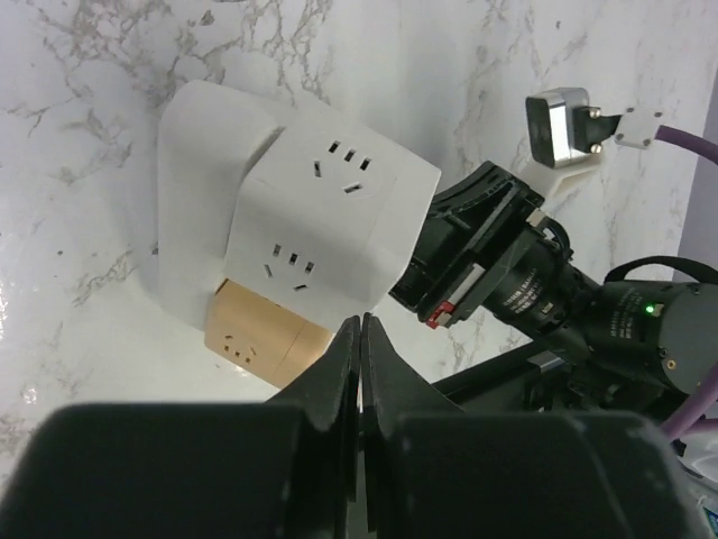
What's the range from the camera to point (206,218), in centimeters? About 17.4 centimetres from the camera.
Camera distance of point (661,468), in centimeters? About 3.2 centimetres from the camera.
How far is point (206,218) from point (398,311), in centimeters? ~21.7 centimetres
